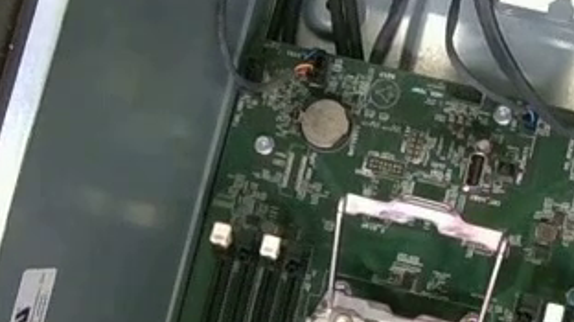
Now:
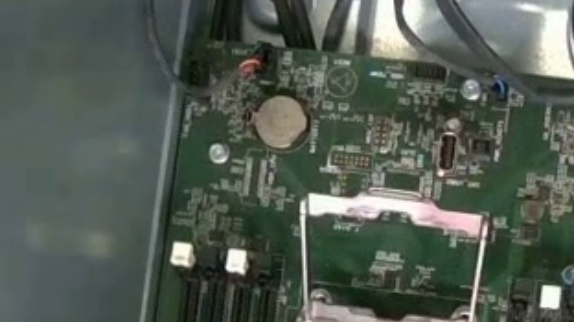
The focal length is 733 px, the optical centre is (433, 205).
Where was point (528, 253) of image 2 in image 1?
[538, 271]
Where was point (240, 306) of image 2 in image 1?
[266, 288]
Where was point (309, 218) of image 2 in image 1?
[345, 215]
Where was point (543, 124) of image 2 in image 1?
[565, 154]
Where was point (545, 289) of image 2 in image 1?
[550, 307]
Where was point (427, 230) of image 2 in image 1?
[447, 240]
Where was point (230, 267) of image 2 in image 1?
[264, 251]
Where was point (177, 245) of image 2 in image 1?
[218, 225]
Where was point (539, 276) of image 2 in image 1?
[545, 294]
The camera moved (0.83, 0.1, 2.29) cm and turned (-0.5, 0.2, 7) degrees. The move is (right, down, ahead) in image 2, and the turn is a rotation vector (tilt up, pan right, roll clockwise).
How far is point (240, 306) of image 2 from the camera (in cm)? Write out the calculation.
Match in image 1: (266, 288)
Lens distortion: small
With the camera's turn undone = (266, 288) rotated by (0.5, -0.2, -7) degrees = (274, 301)
Disparity in x = 274 - 240 = 34 px
Pixels from centre = 274 - 433 = -159 px
Depth = (focal length * move right - pixels from centre * move ahead) / disparity = (733 * 0.83 - (-159) * 2.29) / 34 = (608.39 - (-364.11)) / 34 = 972.5 / 34 = 28.6 cm
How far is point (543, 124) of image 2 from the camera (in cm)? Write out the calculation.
Match in image 1: (565, 154)
Lens distortion: small
With the camera's turn undone = (565, 154) rotated by (0.5, -0.2, -7) degrees = (555, 132)
Disparity in x = 555 - 543 = 12 px
Pixels from centre = 555 - 433 = 122 px
Depth = (focal length * move right - pixels from centre * move ahead) / disparity = (733 * 0.83 - 122 * 2.29) / 12 = (608.39 - 279.38) / 12 = 329.01 / 12 = 27.4 cm
